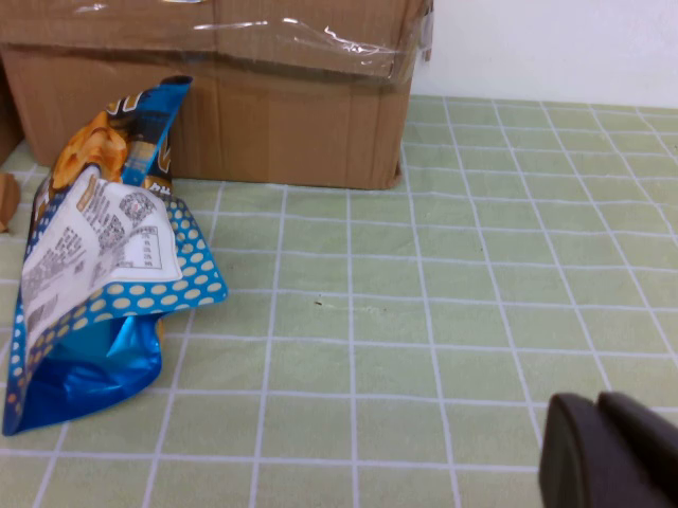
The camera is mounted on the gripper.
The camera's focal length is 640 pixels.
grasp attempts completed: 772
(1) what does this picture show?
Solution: a crumpled blue snack bag sits on a green tiled surface in front of a cardboard box, with part of a dark gripper in the corner.
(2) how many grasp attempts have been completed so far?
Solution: 772 grasp attempts have been completed.
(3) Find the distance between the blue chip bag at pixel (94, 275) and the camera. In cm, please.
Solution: 32.4
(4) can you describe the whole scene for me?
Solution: a green surface with a grid of pale lines fills most of the view, and a shiny blue bag with polka dots and a white label stands on the left. behind it is a brown cardboard box with clear tape, next to a white wall. a dark, blurry gripper pokes in at the bottom right.
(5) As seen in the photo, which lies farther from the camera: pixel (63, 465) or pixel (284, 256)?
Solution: pixel (284, 256)
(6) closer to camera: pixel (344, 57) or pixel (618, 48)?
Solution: pixel (344, 57)
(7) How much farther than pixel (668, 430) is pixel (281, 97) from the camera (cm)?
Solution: 35.8
